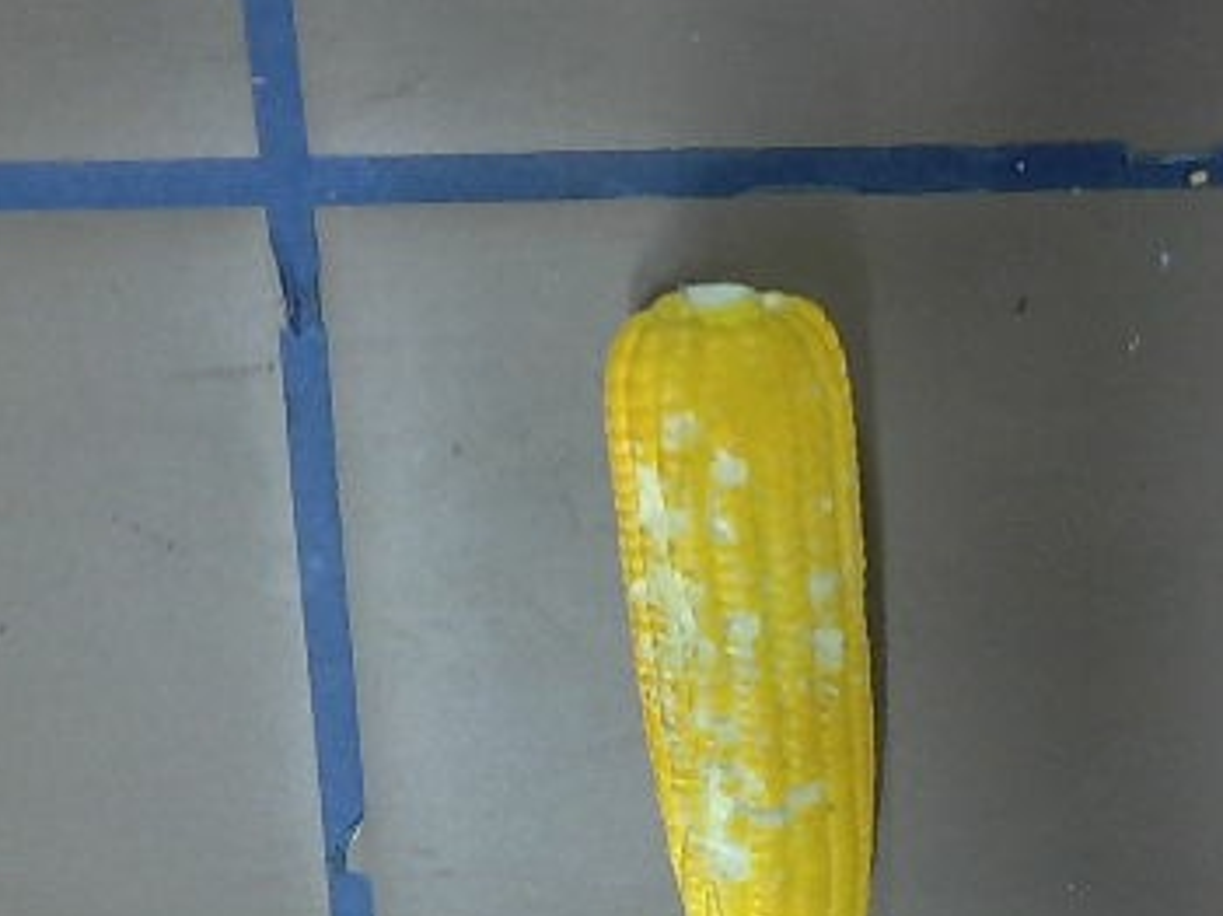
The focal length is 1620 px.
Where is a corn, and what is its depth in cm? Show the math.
Pixel: (728, 382)
Endpoints: (645, 699), (868, 679)
Size in the image = sqrt((868 - 645)**2 + (699 - 679)**2) = 224 px
Actual size ~ 4.6 cm
Distance from the camera = focal length * actual size / size in the image = 1620 * 4.6 / 224 = 33.3 cm
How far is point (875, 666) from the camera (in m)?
0.37
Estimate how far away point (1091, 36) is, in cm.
33.5
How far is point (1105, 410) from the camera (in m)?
0.36
